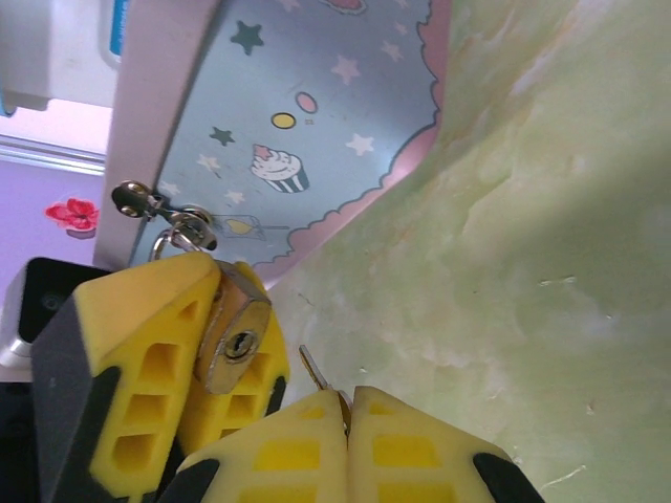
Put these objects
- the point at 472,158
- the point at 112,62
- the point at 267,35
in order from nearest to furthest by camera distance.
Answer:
the point at 267,35 → the point at 472,158 → the point at 112,62

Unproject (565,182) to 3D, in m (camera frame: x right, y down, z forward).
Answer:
(0.066, -0.020, 0.117)

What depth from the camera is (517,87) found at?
13.5 cm

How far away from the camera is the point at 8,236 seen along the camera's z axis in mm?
717

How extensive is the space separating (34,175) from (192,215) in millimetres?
835

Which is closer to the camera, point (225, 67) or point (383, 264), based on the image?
point (225, 67)

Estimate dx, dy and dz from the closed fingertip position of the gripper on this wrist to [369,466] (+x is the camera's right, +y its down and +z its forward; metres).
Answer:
(0.003, -0.004, -0.031)

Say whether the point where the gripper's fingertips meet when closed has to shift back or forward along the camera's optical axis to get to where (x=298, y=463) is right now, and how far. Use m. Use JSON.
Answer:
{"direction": "back", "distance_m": 0.020}

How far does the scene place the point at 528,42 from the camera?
13.2 centimetres

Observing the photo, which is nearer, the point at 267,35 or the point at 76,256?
the point at 267,35

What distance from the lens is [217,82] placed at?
9.7 cm

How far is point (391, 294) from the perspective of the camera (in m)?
0.180

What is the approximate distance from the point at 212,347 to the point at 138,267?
3.3 cm

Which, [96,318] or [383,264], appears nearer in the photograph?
[96,318]

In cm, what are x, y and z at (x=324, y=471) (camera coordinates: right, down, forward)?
(-0.2, 3.3, 6.1)

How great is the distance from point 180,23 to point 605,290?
121 millimetres

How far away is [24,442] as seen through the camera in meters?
0.122

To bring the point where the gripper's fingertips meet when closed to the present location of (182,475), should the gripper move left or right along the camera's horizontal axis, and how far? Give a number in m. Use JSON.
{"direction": "left", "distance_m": 0.025}

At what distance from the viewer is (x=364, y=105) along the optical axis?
0.099 meters

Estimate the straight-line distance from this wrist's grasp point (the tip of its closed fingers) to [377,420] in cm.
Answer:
1.9

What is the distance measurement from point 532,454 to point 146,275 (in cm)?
12.2

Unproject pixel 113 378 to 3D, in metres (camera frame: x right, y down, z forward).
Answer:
(-0.053, 0.030, 0.095)

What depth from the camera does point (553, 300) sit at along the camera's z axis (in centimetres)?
11.7

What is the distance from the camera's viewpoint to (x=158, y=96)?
4.02 inches

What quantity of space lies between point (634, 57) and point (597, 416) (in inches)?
3.68

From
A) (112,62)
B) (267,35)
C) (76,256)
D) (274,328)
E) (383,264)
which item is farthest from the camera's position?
(76,256)

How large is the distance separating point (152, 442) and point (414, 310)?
0.103m
